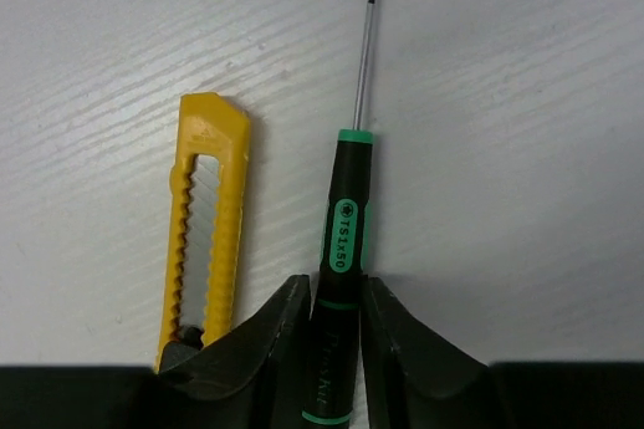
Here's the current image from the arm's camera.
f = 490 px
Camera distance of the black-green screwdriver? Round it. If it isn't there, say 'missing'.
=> roughly 14 centimetres
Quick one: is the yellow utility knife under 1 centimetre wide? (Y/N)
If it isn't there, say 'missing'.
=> N
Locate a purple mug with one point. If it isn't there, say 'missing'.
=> missing
